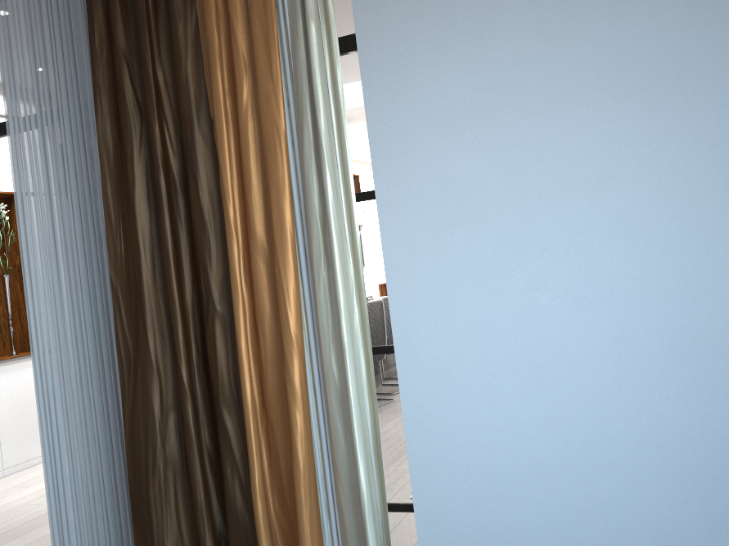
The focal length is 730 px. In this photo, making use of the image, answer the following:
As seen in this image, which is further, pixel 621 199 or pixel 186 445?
pixel 186 445

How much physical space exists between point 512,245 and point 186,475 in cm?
124

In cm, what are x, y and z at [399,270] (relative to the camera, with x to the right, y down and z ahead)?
(10, -1, 214)

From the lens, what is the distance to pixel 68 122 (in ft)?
8.29

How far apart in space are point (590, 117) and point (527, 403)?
797mm

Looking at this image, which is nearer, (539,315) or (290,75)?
(539,315)

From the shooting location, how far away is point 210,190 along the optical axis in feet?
7.42

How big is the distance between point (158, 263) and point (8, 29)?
1112mm

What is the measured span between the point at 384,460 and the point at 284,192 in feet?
3.15

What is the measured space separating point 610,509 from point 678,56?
1198 mm

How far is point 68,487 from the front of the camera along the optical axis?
8.57 ft

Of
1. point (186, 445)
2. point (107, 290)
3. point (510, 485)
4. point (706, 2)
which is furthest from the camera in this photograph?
point (107, 290)

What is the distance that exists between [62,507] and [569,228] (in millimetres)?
1997

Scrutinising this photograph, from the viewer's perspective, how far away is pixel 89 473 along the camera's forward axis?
2.57 metres

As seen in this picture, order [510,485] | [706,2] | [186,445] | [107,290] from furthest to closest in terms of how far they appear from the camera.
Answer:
1. [107,290]
2. [186,445]
3. [510,485]
4. [706,2]

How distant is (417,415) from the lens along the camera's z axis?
2143 millimetres

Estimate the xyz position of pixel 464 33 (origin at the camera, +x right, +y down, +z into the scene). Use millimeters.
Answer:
(282, -678, 2021)

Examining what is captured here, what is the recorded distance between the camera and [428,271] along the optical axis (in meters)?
2.10

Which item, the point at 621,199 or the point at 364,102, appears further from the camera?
the point at 364,102

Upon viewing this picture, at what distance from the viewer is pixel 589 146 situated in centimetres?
191

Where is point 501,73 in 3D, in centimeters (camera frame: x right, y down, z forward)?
(38, -55, 199)

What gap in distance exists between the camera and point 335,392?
2140 millimetres

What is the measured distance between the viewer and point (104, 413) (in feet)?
8.36
